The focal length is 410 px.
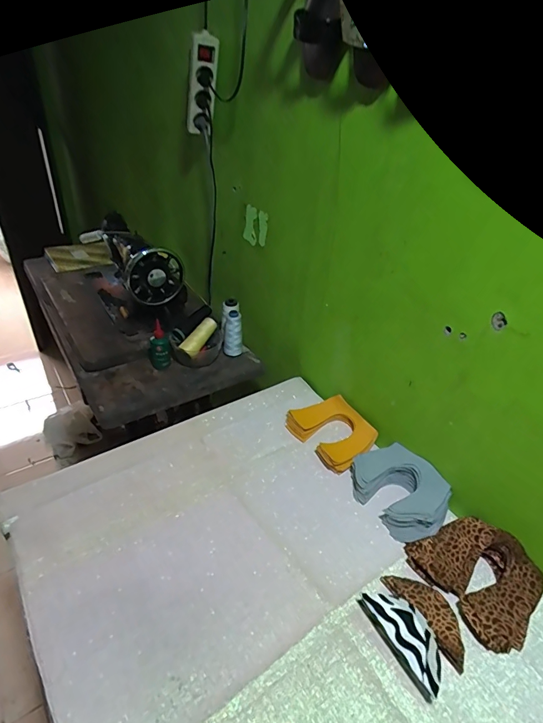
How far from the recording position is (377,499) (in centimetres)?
70.5

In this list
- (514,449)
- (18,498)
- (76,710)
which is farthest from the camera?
(18,498)

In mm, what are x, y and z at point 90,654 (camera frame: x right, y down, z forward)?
(-215, 349, 493)

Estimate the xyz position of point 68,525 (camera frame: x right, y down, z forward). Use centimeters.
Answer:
(-30.9, 25.0, 63.0)

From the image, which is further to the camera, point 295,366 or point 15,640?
point 15,640

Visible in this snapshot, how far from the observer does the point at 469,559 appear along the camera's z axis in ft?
1.976

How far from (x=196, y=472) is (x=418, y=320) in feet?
1.471

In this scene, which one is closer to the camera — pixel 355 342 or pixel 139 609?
pixel 139 609

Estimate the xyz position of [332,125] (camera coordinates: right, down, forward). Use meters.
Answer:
(0.094, -0.365, 0.639)

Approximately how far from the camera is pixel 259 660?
1.661 feet

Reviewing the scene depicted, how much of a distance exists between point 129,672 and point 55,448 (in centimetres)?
132.6

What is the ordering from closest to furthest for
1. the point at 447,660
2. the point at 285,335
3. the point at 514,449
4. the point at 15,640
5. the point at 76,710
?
the point at 76,710
the point at 447,660
the point at 514,449
the point at 285,335
the point at 15,640

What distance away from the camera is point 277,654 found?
20.20 inches

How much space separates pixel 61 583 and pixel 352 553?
16.16 inches

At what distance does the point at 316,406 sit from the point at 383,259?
32.9 centimetres

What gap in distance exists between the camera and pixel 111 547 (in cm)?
60.8

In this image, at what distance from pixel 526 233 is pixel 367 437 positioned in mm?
426

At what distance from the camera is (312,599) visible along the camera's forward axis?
0.566 meters

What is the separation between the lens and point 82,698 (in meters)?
0.455

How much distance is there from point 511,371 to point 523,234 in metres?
0.165

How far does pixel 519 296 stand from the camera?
0.495 m

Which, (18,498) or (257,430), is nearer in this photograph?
(18,498)

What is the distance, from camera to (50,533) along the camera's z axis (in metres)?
0.616
